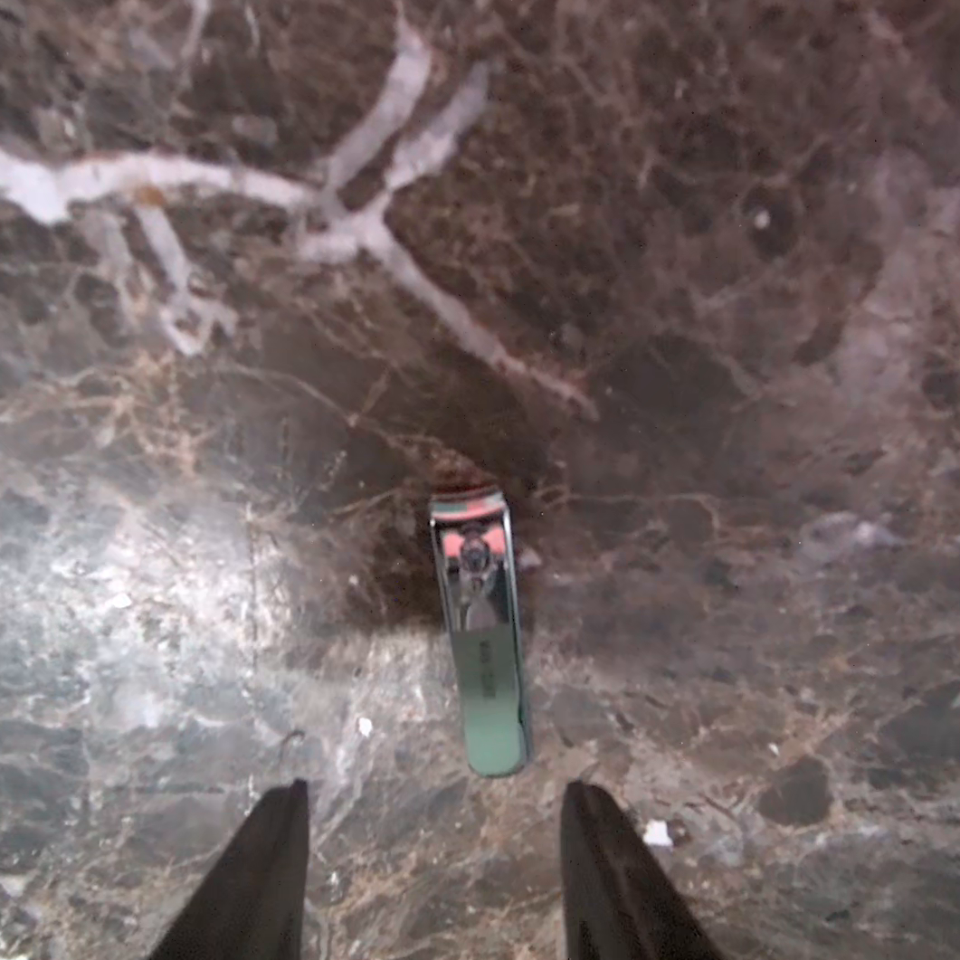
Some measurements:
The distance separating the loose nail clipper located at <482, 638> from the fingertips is 0.03 meters.
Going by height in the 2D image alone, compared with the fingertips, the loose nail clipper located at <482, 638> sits higher.
